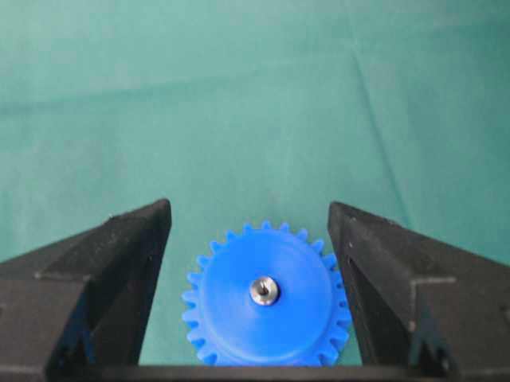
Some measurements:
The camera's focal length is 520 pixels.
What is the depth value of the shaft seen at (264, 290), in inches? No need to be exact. 9 inches
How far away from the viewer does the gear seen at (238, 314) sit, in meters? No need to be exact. 0.22 meters
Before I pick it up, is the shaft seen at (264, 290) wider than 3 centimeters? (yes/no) no
